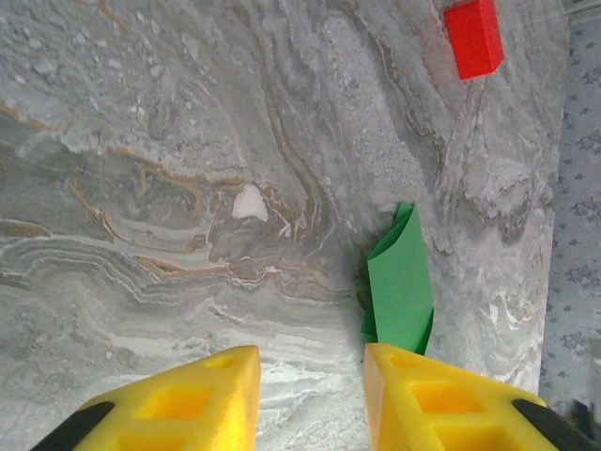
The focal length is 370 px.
Kindly provide the distance between the spot at column 577, row 53 and the spot at column 518, row 58.
[a] 32.8 centimetres
[b] 18.3 centimetres
a

Next: the spot at column 577, row 53 or the spot at column 377, row 194, which is closer to the camera?
[a] the spot at column 577, row 53
[b] the spot at column 377, row 194
b

is the spot at column 22, row 125 more distant from the lens than the spot at column 531, row 385
[a] Yes
[b] No
b

the spot at column 304, row 340 or the spot at column 518, row 58 nearer to camera
[a] the spot at column 518, row 58
[b] the spot at column 304, row 340
b

depth of the spot at column 435, row 324
[a] 49.5 centimetres
[b] 32.9 centimetres
b

